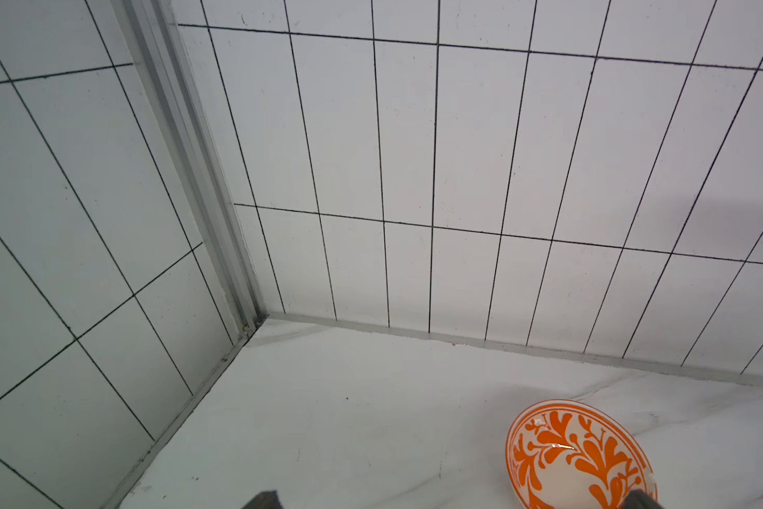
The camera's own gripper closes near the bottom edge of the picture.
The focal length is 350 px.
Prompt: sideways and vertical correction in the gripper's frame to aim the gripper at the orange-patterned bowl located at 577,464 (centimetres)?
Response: Move the gripper 12.9 centimetres to the right and 17.2 centimetres down.

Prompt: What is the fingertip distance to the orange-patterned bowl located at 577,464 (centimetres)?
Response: About 26.7 centimetres straight-line.

